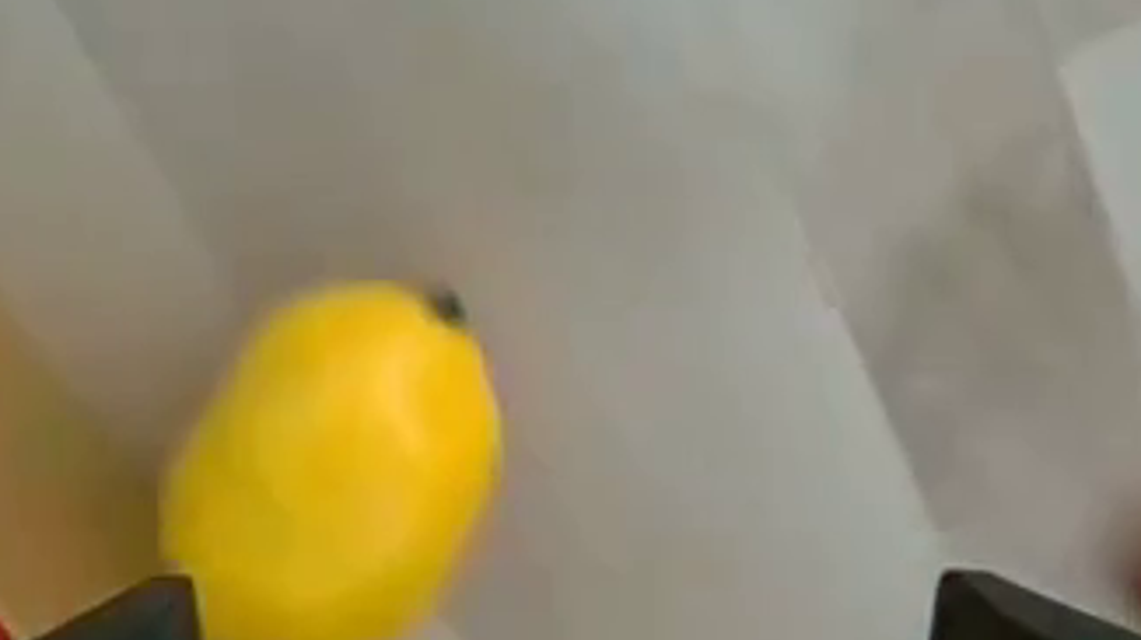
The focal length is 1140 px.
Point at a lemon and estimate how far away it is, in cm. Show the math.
Location: (330, 477)
Edges: (207, 407), (465, 554)
Apparent span = √((465 - 207)² + (554 - 407)²) = 297 px
Actual span ≈ 4.7 cm
Depth = focal length · actual span / apparent span = 1140 · 4.7 / 297 = 18.0 cm
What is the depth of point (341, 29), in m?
0.192
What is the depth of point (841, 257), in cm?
20.6
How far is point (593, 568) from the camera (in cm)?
22.9
